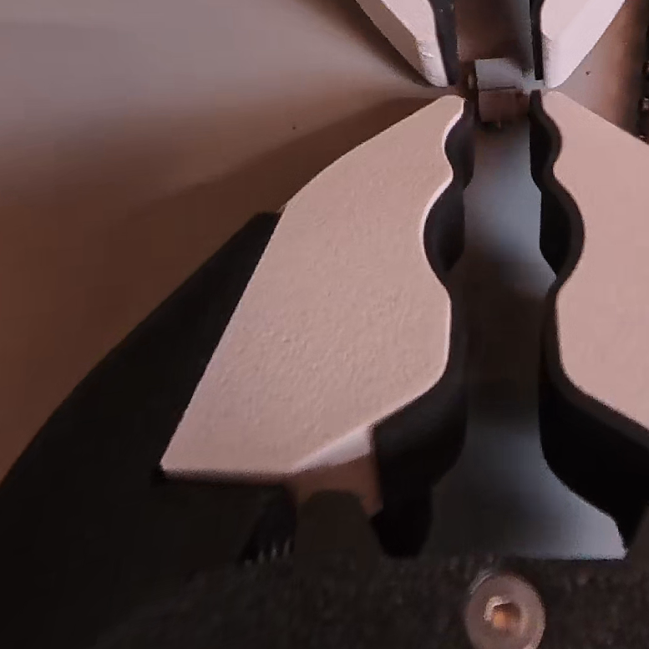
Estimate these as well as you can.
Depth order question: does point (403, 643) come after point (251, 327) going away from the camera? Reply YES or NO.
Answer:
NO
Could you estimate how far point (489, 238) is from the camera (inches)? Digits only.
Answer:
5.5
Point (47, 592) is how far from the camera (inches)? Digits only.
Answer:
2.7
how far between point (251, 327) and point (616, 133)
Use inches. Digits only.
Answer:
2.5
